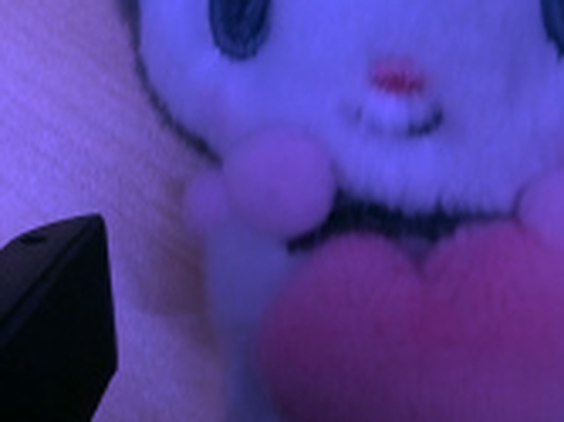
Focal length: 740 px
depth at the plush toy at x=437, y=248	7.6 cm
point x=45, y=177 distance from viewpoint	11.6 cm
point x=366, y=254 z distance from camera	7.6 cm
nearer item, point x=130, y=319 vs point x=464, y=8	point x=464, y=8
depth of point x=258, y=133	7.8 cm
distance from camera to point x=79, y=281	8.6 cm
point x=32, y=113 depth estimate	11.5 cm
